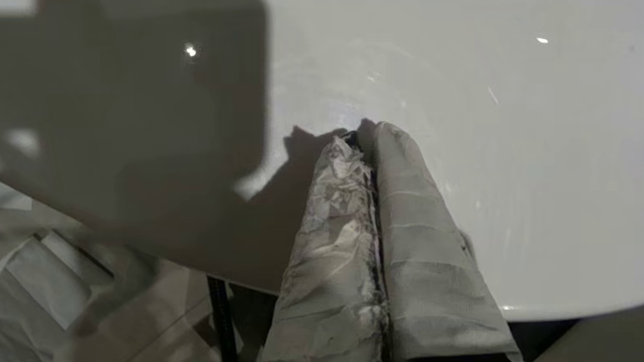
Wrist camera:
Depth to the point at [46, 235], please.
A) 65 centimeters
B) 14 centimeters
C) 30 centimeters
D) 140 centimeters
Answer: A)
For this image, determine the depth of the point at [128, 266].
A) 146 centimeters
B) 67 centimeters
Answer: B)
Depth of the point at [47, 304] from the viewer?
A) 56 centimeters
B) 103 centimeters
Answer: A)
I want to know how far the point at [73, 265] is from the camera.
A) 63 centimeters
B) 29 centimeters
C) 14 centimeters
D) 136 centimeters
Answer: A)
